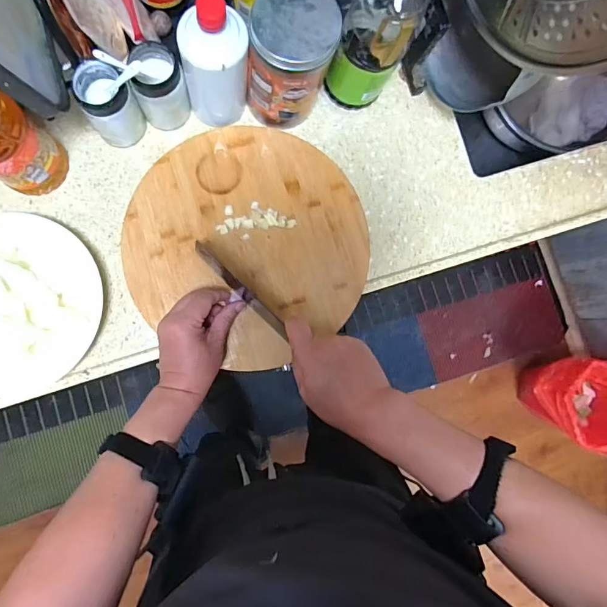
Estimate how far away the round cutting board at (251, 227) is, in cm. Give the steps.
Opposite edges: (120, 249), (370, 249)
Real size ≈ 33.5 cm
Size in the image = 370 - 120 = 250 px
Focal length ≈ 410 px
Distance = focal length · real size / size in the image = 410 · 33.5 / 250 = 54.9 cm
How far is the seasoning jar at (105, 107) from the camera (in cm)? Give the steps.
Opposite edges: (84, 60), (134, 145)
Real size ≈ 12.3 cm
Size in the image = √((134 - 84)² + (145 - 60)²) = 99 px
Distance = focal length · real size / size in the image = 410 · 12.3 / 99 = 50.9 cm
